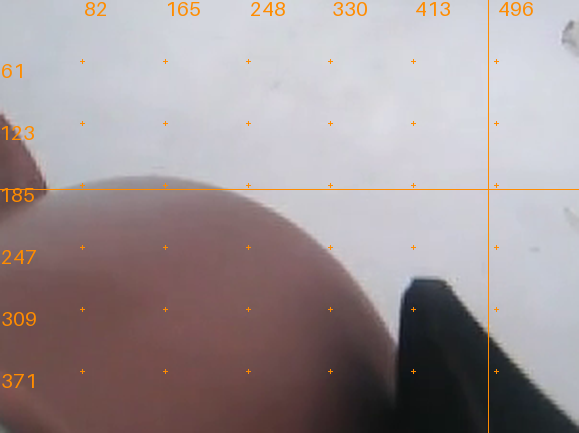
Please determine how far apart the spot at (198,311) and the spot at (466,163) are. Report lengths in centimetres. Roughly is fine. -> ~28 cm
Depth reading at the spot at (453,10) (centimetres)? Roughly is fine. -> ~40 cm
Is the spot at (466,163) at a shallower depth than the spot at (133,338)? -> no
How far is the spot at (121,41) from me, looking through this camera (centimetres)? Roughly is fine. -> ~38 cm
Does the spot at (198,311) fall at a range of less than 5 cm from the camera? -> no
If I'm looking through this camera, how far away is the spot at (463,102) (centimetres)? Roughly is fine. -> ~37 cm
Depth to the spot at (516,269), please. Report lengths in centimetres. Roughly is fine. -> ~34 cm
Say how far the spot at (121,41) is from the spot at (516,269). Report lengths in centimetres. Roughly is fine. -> ~18 cm
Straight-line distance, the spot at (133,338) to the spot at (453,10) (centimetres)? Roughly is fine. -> ~34 cm
